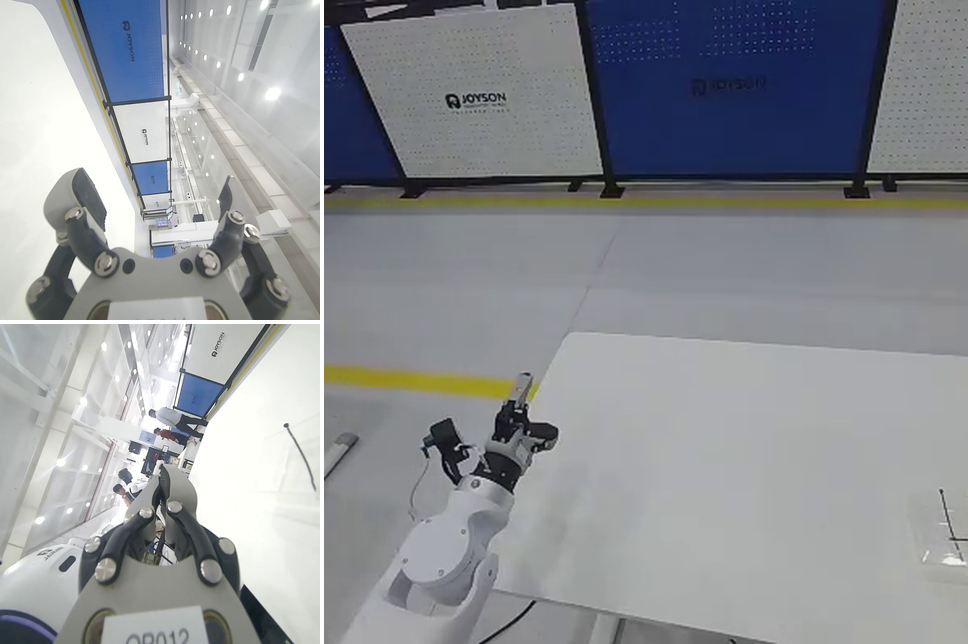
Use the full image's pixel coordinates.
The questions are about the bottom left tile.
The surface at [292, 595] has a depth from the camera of 14 centimeters.
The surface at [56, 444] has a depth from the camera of 341 centimeters.
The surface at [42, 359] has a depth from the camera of 279 centimeters.
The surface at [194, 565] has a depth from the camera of 6 centimeters.
